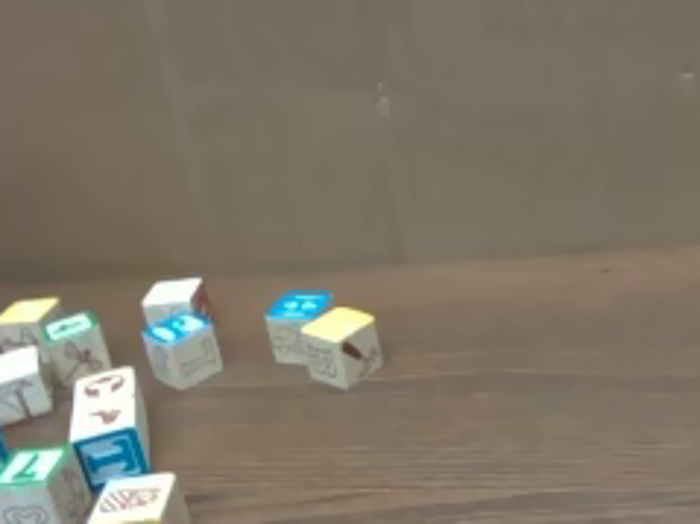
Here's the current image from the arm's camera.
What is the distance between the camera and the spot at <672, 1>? 53.9 centimetres.
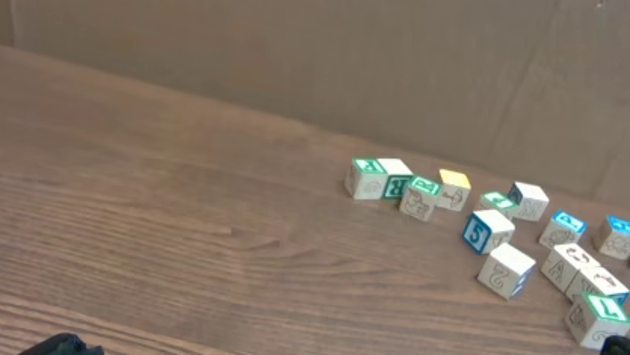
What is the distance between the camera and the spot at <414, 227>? 46.4 centimetres.
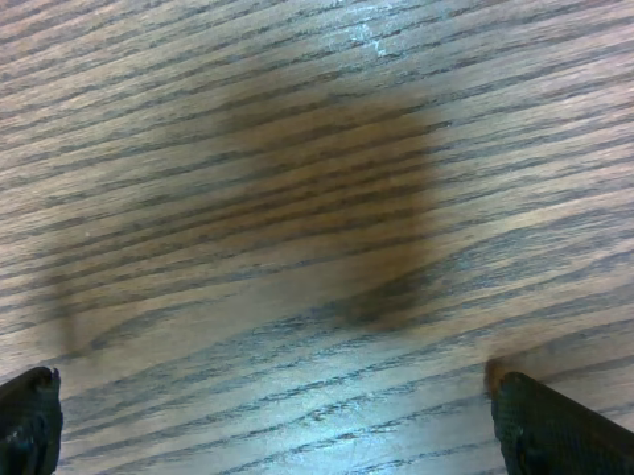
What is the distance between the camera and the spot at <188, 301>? 9.9 centimetres.
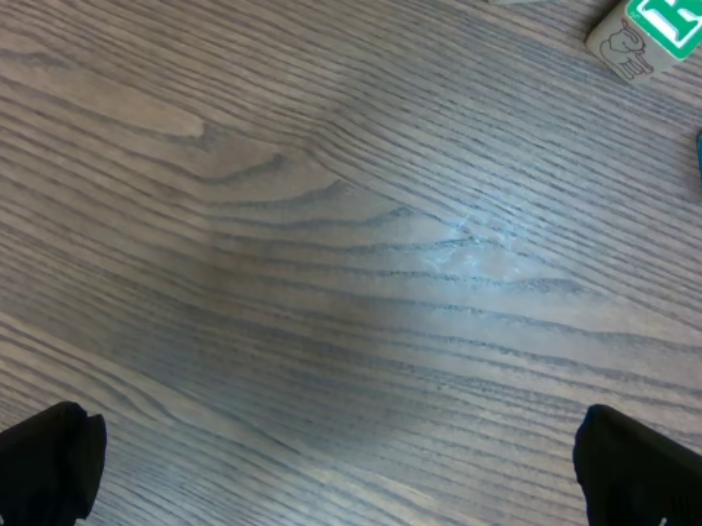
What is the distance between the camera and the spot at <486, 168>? 21.7 centimetres.
